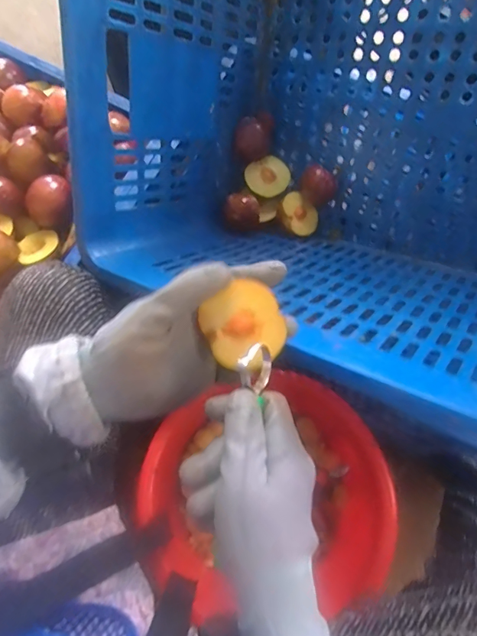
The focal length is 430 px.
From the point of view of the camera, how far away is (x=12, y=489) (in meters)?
0.27

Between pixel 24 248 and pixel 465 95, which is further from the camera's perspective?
pixel 24 248

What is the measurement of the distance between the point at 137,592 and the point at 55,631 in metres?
0.07

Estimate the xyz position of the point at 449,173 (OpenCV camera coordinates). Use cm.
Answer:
(24.4, -16.6, 49.5)

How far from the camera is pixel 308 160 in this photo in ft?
1.94

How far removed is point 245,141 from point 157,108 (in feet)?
0.49

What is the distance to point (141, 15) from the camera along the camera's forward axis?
1.355ft

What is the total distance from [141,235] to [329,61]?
1.055ft

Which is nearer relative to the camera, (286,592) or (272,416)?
(286,592)

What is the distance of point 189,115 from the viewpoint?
0.51 m

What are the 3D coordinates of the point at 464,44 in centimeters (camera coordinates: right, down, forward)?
(24.0, -29.0, 45.6)

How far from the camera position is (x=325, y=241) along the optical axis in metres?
0.59

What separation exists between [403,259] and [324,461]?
0.942ft

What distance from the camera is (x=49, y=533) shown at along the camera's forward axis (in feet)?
1.21

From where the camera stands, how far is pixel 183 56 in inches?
18.52

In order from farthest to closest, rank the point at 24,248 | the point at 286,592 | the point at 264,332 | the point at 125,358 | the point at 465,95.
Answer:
the point at 24,248, the point at 465,95, the point at 264,332, the point at 125,358, the point at 286,592

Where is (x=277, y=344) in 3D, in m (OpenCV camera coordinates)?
(0.027, 0.018, 0.292)

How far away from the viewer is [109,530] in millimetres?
417

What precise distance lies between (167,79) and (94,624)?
0.52m

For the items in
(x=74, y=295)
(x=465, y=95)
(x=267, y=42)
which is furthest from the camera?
(x=267, y=42)

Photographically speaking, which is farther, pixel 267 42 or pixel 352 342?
pixel 267 42

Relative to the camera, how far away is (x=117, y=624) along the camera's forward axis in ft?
1.15

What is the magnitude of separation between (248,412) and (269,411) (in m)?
0.02
